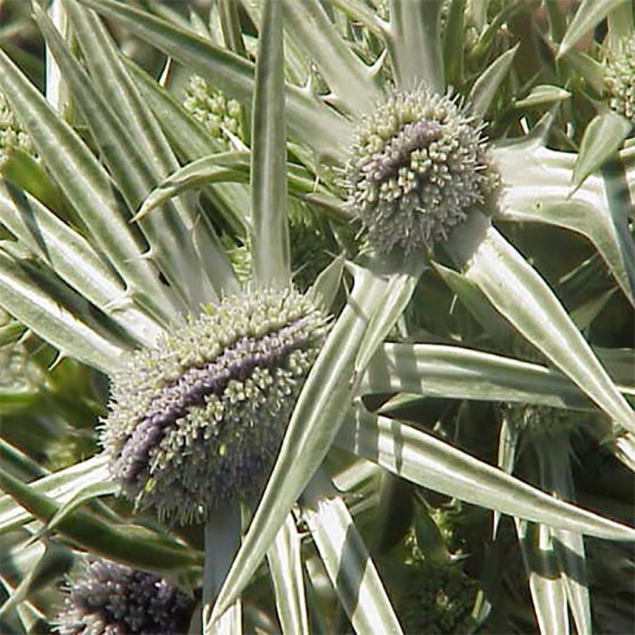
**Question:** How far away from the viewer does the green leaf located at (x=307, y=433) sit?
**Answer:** 14.9 centimeters

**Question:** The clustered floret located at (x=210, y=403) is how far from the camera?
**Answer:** 15.4 centimeters

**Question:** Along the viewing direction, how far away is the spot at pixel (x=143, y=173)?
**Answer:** 16.4 centimeters

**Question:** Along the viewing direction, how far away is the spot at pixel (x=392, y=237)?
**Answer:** 16.1 centimeters

